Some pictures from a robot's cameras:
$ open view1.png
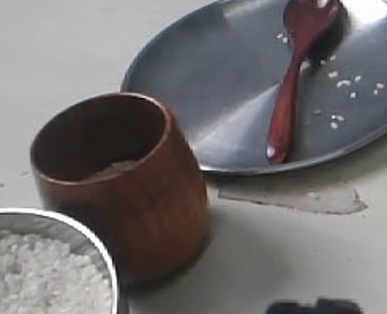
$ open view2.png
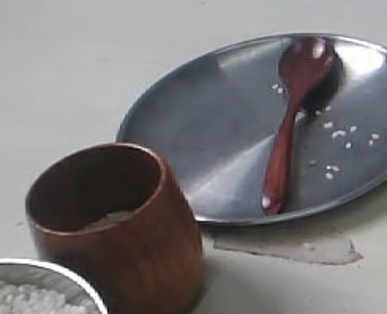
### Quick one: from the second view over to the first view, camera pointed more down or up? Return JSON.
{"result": "down"}

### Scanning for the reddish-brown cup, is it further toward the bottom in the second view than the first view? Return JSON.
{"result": "yes"}

